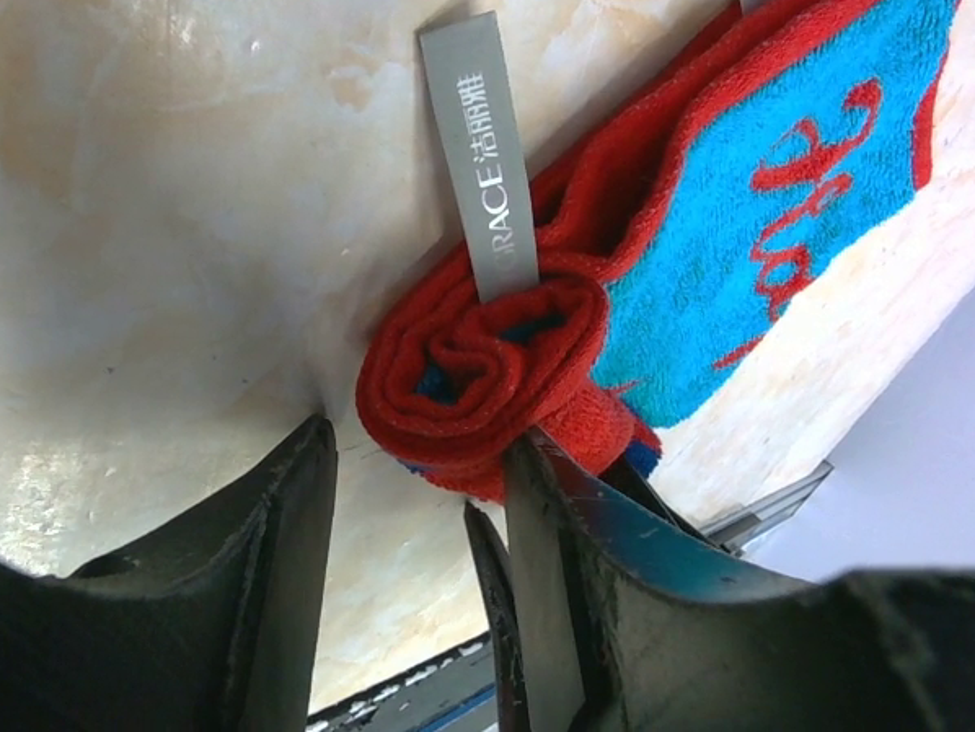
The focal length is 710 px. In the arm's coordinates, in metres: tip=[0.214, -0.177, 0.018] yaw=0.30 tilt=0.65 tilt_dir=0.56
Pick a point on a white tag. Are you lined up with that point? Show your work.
White tag: at (463, 56)
Spot straight below the gripper: (416, 431)
Offset right in the image ≈ 0.013 m
Offset up in the image ≈ 0.075 m
Image right, in the arm's axes = (cos(yaw), sin(yaw)) = (cos(0.30), sin(0.30)) = (0.955, 0.296)
Image up, in the arm's axes = (-sin(yaw), cos(yaw)) = (-0.296, 0.955)
Move = offset right × image right + offset up × image up = 0.013 × (0.955, 0.296) + 0.075 × (-0.296, 0.955) = (-0.010, 0.075) m
Target = tip + move = (0.214, -0.177) + (-0.010, 0.075) = (0.204, -0.102) m
Length of the move = √((-0.010)² + 0.075²) = 0.076 m
Lined up (within 0.02 m)? 0.076 ≥ 0.02, so no
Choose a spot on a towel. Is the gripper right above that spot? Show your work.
Towel: at (705, 202)
Spot straight below the gripper: (416, 431)
Offset right in the image ≈ 0.079 m
Offset up in the image ≈ 0.031 m
Image right, in the arm's axes = (cos(yaw), sin(yaw)) = (cos(0.30), sin(0.30)) = (0.955, 0.296)
Image up, in the arm's axes = (-sin(yaw), cos(yaw)) = (-0.296, 0.955)
Move = offset right × image right + offset up × image up = 0.079 × (0.955, 0.296) + 0.031 × (-0.296, 0.955) = (0.066, 0.053) m
Target = tip + move = (0.214, -0.177) + (0.066, 0.053) = (0.280, -0.124) m
Length of the move = √(0.066² + 0.053²) = 0.085 m
Lined up (within 0.02 m)? 0.085 ≥ 0.02, so no
